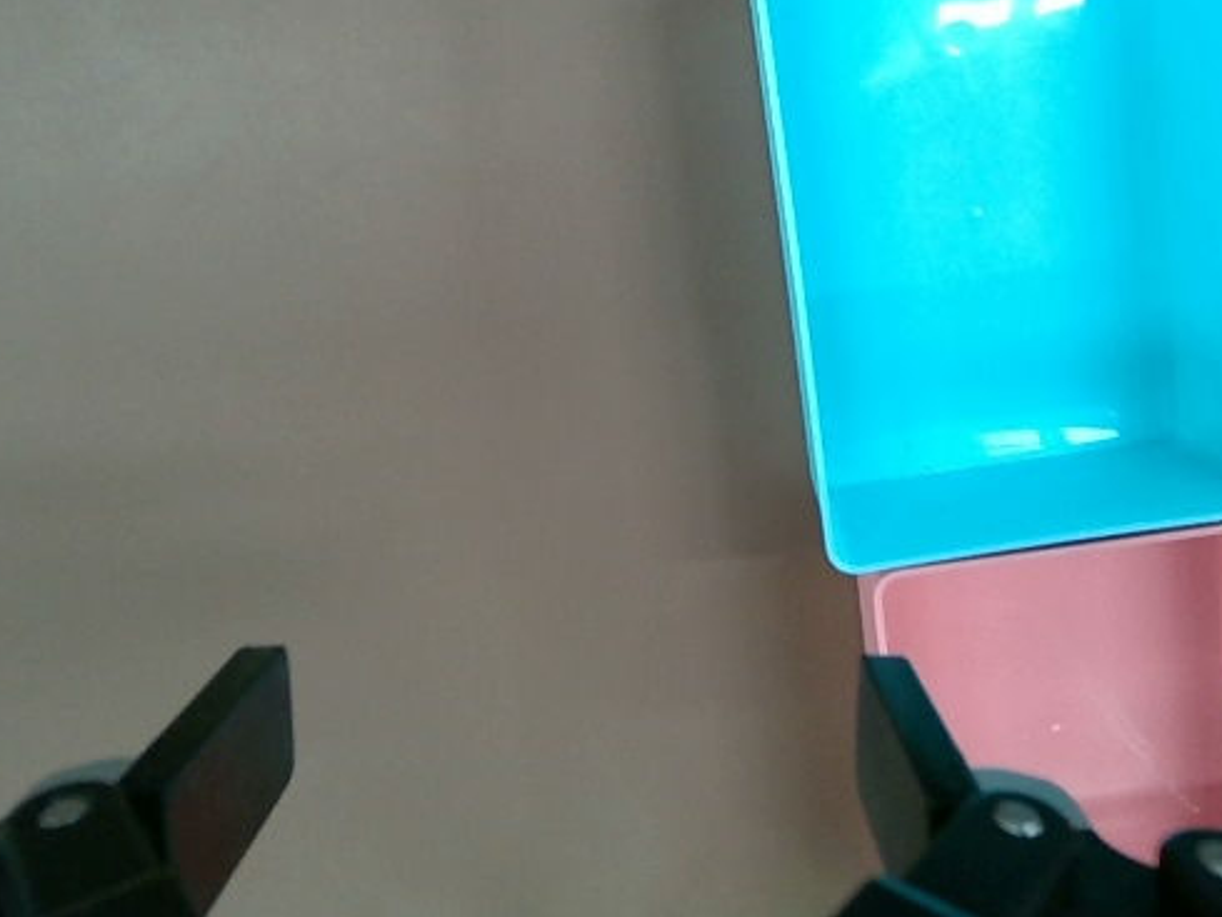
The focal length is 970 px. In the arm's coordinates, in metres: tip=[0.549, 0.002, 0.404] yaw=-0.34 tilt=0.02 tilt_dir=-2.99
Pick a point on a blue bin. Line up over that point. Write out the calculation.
Blue bin: at (788, 221)
Going straight down, the gripper lands at: (634, 337)
Offset right in the image ≈ 0.076 m
Offset up in the image ≈ 0.069 m
Image right, in the arm's axes = (cos(yaw), sin(yaw)) = (cos(-0.34), sin(-0.34)) = (0.943, -0.333)
Image up, in the arm's axes = (-sin(yaw), cos(yaw)) = (0.333, 0.943)
Move = offset right × image right + offset up × image up = 0.076 × (0.943, -0.333) + 0.069 × (0.333, 0.943) = (0.095, 0.040) m
New position = tip + move = (0.549, 0.002) + (0.095, 0.040) = (0.644, 0.042) m
Distance to move = √(0.095² + 0.040²) = 0.103 m
Lined up before the move (within 0.02 m)? 0.103 ≥ 0.02, so no
